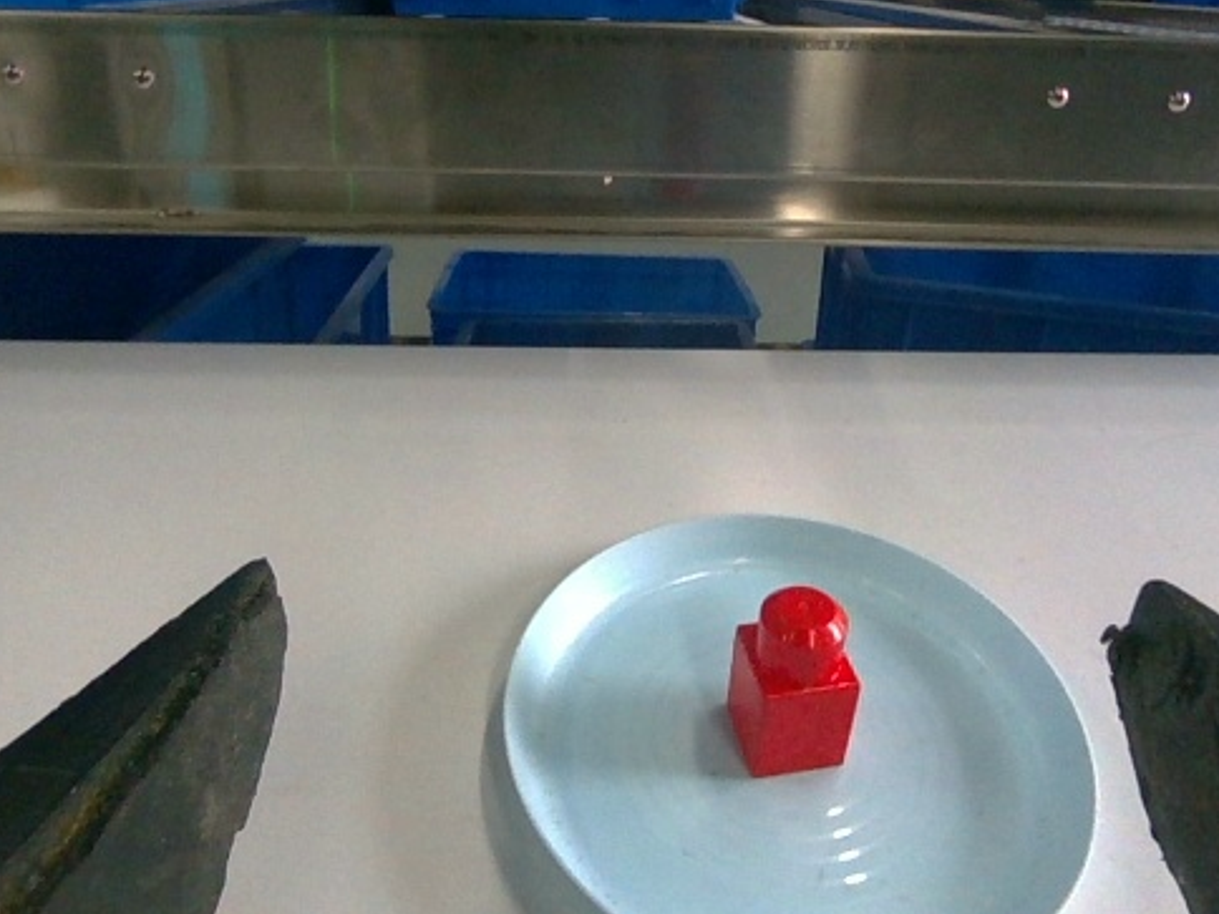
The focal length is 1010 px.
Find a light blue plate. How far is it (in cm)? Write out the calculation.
Location: (935, 844)
Opposite edges: (504, 736), (1084, 736)
Size in pixels = 1084 - 504 = 580 px
Actual size ≈ 18.0 cm
Depth = focal length * actual size / size in pixels = 1010 * 18.0 / 580 = 31.3 cm
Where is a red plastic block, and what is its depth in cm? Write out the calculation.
Location: (797, 686)
Opposite edges: (778, 591), (805, 768)
Size in pixels = sqrt((805 - 778)^2 + (768 - 591)^2) = 179 px
Actual size ≈ 5.6 cm
Depth = focal length * actual size / size in pixels = 1010 * 5.6 / 179 = 31.6 cm
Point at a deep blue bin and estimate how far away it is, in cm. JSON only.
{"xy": [885, 295], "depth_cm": 78.7}
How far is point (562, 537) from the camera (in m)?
0.42
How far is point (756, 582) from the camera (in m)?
0.39
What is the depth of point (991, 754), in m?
0.32
